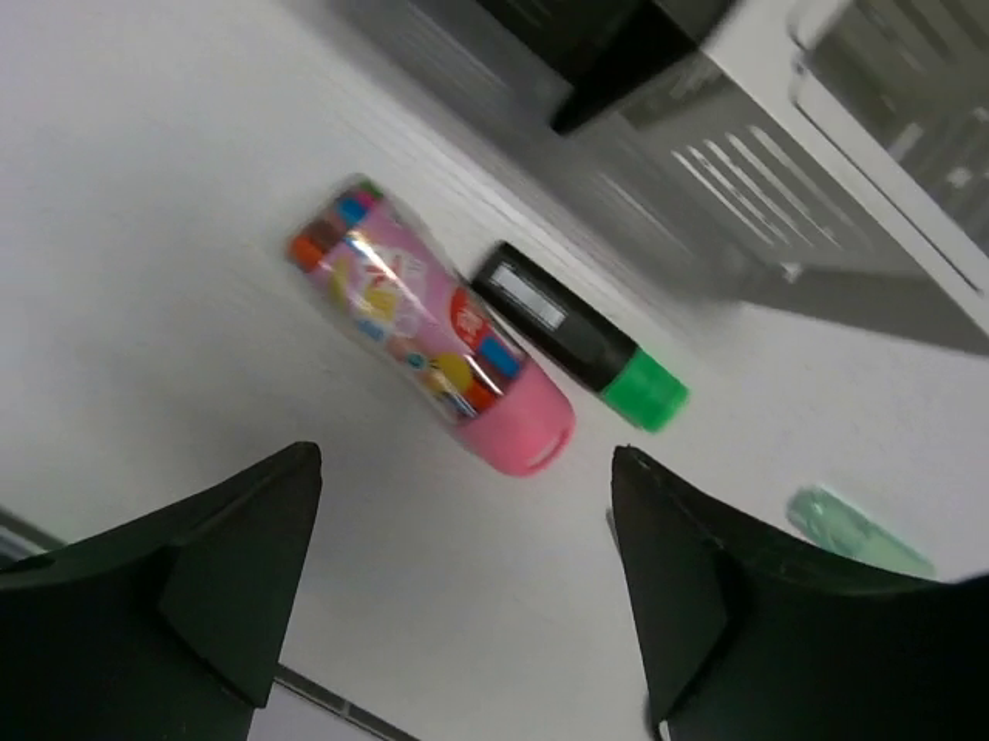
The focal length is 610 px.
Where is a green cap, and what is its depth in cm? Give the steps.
Pixel: (643, 392)
Edges: (627, 418), (665, 371)
Size in pixels = √((665 − 627)² + (418 − 371)²) = 60 px
Real size ≈ 2.6 cm
Depth = focal length × real size ÷ size in pixels = 610 × 2.6 ÷ 60 = 26.4 cm
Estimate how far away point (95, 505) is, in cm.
26.3
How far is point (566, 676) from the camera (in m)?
0.315
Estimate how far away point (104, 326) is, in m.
0.243
